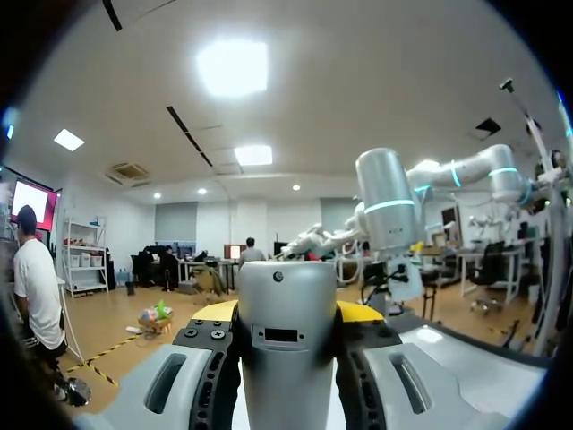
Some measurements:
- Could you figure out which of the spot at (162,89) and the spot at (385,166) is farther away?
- the spot at (162,89)
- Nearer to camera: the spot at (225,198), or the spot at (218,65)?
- the spot at (218,65)
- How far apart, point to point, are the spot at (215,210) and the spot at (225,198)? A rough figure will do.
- approximately 0.4m
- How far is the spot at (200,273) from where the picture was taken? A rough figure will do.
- approximately 3.1m
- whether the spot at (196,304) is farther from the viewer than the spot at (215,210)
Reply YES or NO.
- NO
